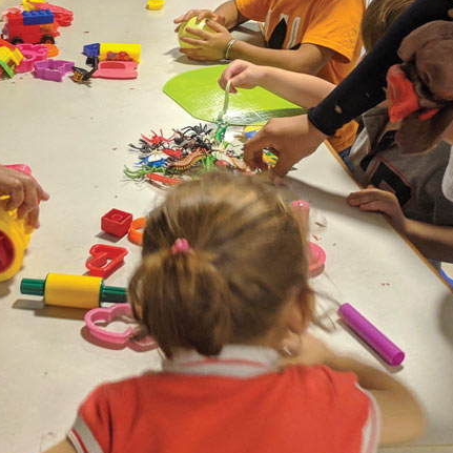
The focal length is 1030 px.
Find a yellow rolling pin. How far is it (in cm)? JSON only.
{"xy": [73, 290], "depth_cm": 143.4}
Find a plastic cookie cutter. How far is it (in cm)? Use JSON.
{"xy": [116, 334], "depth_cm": 138.2}
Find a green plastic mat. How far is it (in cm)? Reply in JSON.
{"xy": [212, 97], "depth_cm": 202.9}
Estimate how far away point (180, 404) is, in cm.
117.3
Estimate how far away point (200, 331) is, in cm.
116.9
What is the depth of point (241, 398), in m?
1.171
